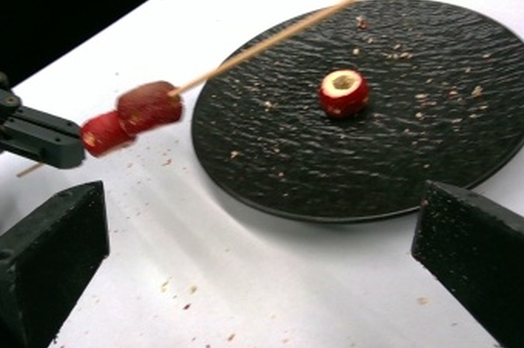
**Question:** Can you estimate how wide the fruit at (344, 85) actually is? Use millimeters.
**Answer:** 30 mm.

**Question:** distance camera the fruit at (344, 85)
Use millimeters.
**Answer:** 218 mm.

